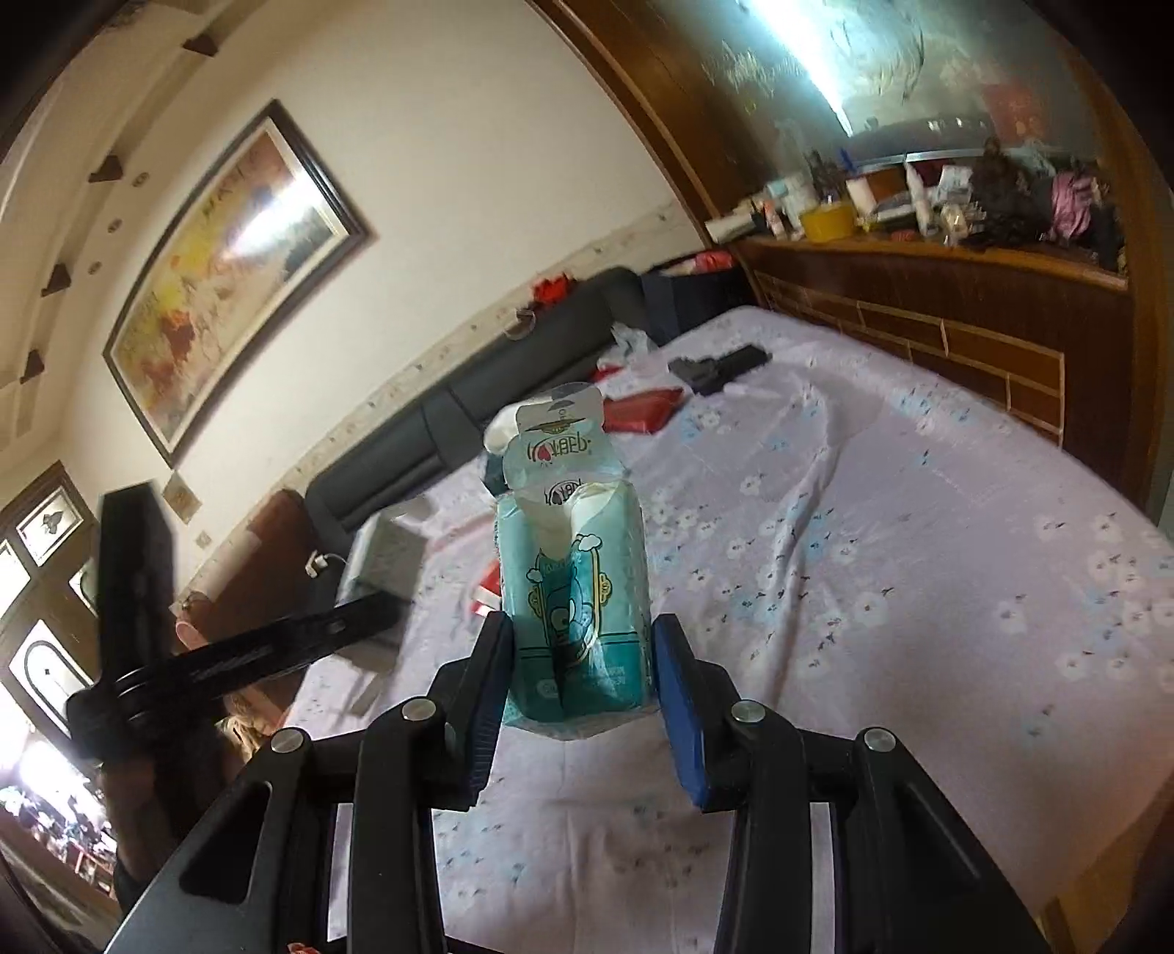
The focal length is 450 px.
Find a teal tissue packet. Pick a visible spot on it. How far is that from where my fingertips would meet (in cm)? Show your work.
Where the fingertips would meet: pixel (581, 632), depth ≈ 12.9 cm
Teal tissue packet: pixel (572, 558), depth ≈ 11.6 cm
Ahead = object depth − fingertip depth = 11.6 − 12.9 = -1.3 cm
Right of the fingertips ≈ -0.3 cm
Down from the fingertips ≈ -2.4 cm
Distance = √(ahead² + right² + down²) = √((-1.3)² + (-0.3)² + (-2.4)²) = 2.7 cm
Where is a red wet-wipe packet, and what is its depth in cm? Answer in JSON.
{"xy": [646, 412], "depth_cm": 58.4}
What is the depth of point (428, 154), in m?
1.338
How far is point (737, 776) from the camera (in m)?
0.064
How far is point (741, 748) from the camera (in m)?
0.069
